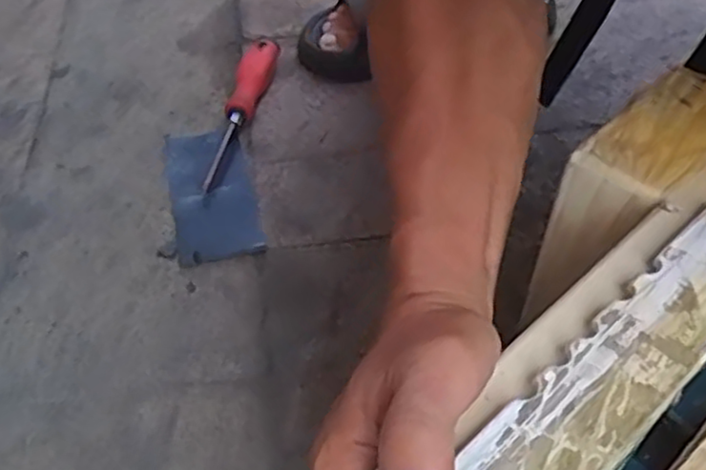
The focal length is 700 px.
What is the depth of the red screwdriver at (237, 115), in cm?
65.5
